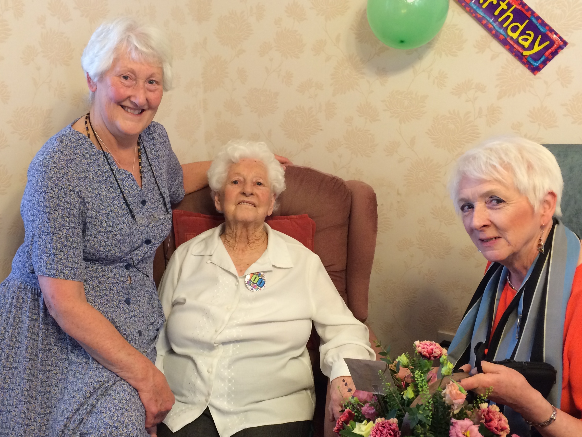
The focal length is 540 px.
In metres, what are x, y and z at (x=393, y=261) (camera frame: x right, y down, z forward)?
(0.45, 0.19, 2.36)

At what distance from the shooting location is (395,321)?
242 cm

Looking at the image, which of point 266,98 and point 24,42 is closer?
point 24,42

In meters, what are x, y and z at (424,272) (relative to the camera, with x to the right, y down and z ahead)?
(0.56, 0.23, 2.29)

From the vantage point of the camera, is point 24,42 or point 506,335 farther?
point 24,42

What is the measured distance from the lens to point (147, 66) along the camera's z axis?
5.04 feet

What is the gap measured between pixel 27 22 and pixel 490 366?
1.70 metres

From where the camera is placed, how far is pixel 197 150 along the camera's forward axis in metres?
2.61

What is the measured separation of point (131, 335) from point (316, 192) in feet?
2.67

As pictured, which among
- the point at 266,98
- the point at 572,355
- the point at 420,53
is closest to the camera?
the point at 572,355

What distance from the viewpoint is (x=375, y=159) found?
227cm

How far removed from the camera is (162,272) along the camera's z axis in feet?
6.48

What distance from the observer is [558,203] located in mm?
1323

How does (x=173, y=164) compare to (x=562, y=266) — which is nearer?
(x=562, y=266)

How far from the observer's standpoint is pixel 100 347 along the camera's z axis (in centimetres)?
142

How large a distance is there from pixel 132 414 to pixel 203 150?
59.5 inches

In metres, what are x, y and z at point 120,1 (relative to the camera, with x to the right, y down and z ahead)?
(-0.67, -0.84, 2.10)

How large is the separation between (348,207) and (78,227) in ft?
3.07

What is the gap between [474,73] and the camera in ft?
6.63

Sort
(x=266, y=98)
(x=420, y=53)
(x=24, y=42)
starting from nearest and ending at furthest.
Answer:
(x=24, y=42) → (x=420, y=53) → (x=266, y=98)

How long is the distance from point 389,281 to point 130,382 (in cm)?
129

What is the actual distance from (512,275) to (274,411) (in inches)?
30.2

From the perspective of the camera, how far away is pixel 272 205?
6.04 feet
